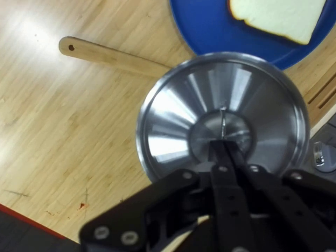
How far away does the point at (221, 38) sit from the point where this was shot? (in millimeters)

The point at (221, 38) has a depth from the camera of 361 millimeters.

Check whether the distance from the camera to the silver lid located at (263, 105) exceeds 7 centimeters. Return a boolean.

True

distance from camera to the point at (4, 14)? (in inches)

From where the picture was taken, the point at (4, 14) is about 12.8 inches away.

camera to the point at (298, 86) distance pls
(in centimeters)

The range from the camera to the point at (298, 86) is 40.4 centimeters.

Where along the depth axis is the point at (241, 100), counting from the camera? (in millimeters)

The point at (241, 100) has a depth from the camera of 182 millimeters.

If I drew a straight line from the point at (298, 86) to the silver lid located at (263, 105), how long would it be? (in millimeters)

The direct distance between the point at (298, 86) and the silver lid located at (263, 105) works out to 269 millimeters.

